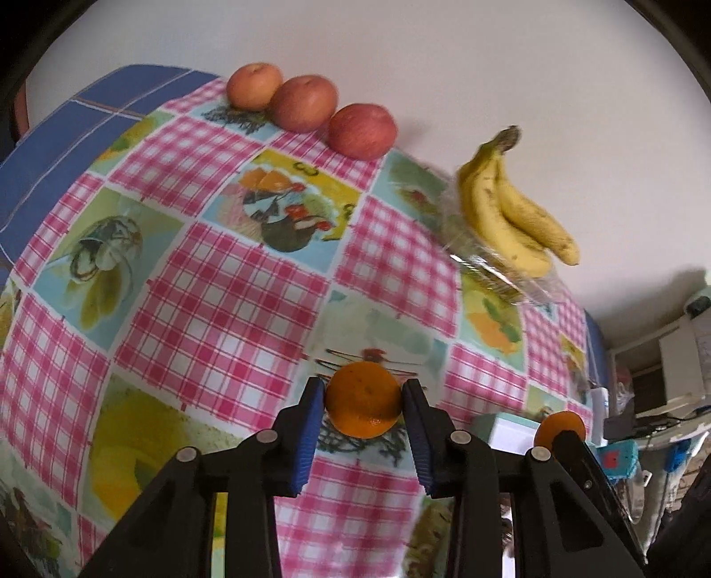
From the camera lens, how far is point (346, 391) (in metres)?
0.110

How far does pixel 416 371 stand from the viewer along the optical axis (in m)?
0.216

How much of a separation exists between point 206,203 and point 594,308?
0.717 m

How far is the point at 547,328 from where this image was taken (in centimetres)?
34.2

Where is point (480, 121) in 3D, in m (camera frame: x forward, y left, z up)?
(0.267, -0.157, 0.251)

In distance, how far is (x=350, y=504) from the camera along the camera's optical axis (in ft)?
0.517

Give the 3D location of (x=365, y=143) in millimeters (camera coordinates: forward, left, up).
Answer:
(251, -6, 181)

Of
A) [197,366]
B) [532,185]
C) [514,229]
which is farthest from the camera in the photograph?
[532,185]

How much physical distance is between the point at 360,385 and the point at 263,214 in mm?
164

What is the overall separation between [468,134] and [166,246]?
370mm

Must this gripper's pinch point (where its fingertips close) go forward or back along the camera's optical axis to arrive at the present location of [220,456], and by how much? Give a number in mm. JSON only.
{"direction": "back", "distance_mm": 65}

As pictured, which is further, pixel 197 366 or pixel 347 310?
pixel 347 310

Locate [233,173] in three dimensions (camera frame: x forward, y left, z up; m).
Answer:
(0.203, 0.114, 0.125)

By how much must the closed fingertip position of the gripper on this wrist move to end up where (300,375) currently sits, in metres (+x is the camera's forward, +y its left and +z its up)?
(0.047, 0.040, -0.007)

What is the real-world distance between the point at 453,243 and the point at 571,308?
34.8 centimetres

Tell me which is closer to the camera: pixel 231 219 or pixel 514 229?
pixel 231 219

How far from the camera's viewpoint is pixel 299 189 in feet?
0.745

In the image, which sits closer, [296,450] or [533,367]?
[296,450]

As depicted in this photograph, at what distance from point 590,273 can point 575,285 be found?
0.047 meters

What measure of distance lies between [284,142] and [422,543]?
413 mm

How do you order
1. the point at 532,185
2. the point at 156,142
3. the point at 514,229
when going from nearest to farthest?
the point at 156,142 → the point at 514,229 → the point at 532,185

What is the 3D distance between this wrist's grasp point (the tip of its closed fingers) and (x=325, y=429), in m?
0.065

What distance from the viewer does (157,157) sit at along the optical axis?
0.572 ft

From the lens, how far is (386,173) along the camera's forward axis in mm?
301

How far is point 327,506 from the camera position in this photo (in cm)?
15.1

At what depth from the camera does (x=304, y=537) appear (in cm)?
13.5

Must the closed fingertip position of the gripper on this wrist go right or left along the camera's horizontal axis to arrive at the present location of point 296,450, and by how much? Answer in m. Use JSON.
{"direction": "left", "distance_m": 0.018}
